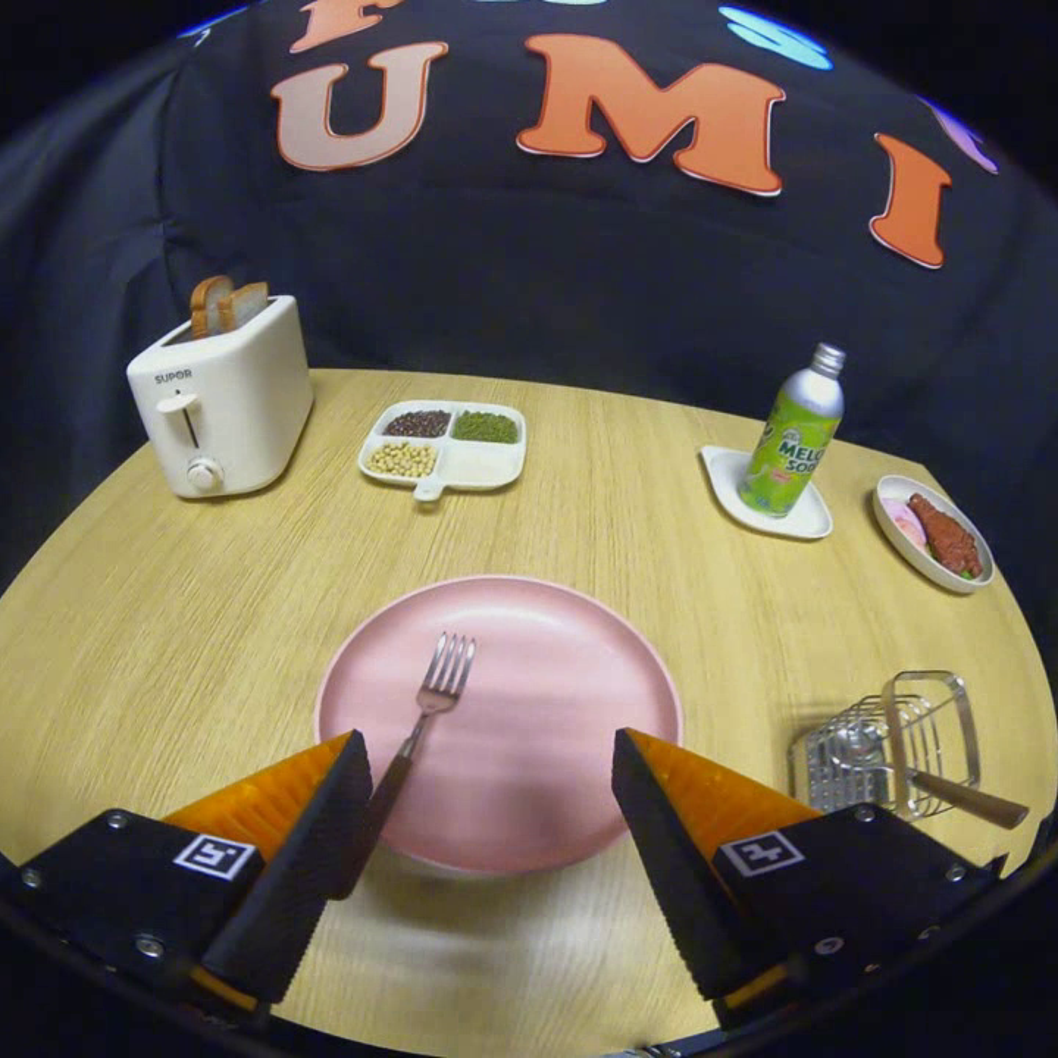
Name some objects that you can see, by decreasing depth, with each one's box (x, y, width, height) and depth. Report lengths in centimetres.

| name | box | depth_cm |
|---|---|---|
| white divided dish | [699, 445, 134, 94] | 46.5 |
| white divided dish | [357, 400, 171, 103] | 43.2 |
| bread slice | [223, 282, 46, 47] | 34.1 |
| white toaster | [126, 295, 187, 203] | 33.4 |
| green bottle | [738, 344, 107, 173] | 32.5 |
| bread slice | [190, 275, 45, 64] | 32.0 |
| fork | [334, 632, 142, 267] | 27.2 |
| pink plate | [314, 576, 368, 298] | 23.5 |

